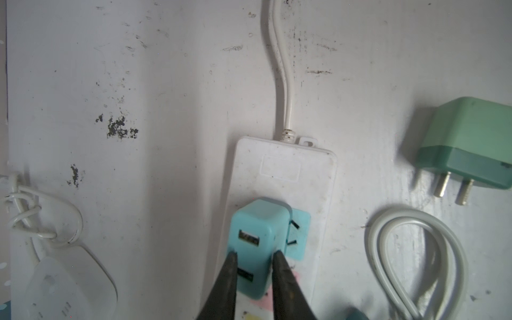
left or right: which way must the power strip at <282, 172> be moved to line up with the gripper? left
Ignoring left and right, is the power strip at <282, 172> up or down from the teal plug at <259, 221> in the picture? up
